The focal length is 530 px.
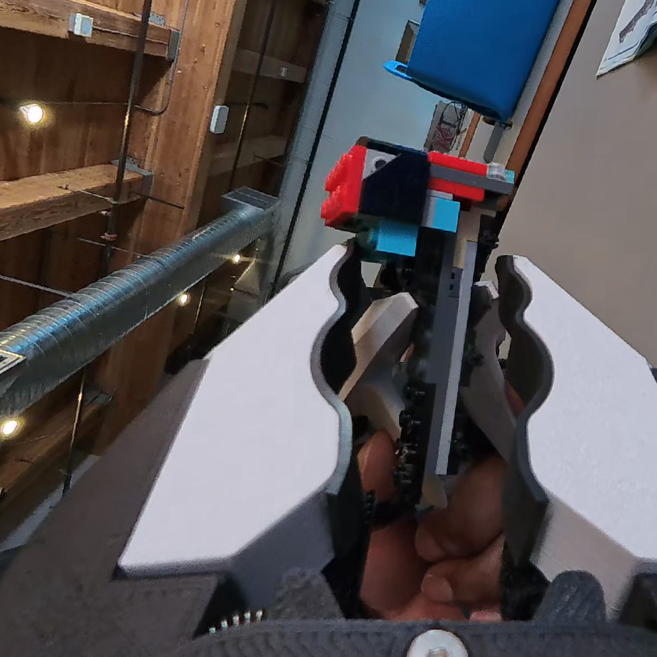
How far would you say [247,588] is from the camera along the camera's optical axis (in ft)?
0.23

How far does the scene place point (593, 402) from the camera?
79 millimetres

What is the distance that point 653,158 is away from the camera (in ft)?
0.85

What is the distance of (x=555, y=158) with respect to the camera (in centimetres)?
46.7

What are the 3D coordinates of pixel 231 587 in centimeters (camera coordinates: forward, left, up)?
(6.8, 1.0, -3.0)

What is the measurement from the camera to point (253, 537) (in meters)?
0.07

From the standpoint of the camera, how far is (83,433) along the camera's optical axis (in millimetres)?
5605

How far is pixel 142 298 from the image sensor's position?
4289mm

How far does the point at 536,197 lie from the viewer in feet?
1.61

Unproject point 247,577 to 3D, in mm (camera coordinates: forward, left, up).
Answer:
(69, 8, -29)

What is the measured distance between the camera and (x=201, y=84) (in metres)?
4.71

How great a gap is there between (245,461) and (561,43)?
108.3 centimetres

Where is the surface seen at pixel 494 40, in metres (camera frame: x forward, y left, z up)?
(1.067, -0.366, 0.625)

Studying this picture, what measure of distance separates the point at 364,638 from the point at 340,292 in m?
0.07
